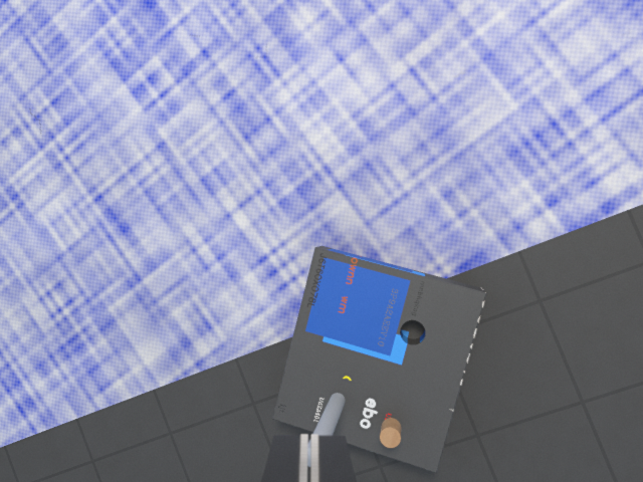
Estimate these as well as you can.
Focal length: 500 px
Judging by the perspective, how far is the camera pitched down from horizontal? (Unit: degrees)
80 degrees.
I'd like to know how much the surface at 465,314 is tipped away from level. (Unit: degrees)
0 degrees.
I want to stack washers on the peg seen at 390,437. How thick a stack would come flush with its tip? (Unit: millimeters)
9 millimetres.
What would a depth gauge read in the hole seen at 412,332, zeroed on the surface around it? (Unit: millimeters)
11 millimetres.
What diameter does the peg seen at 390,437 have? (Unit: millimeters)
8 millimetres.
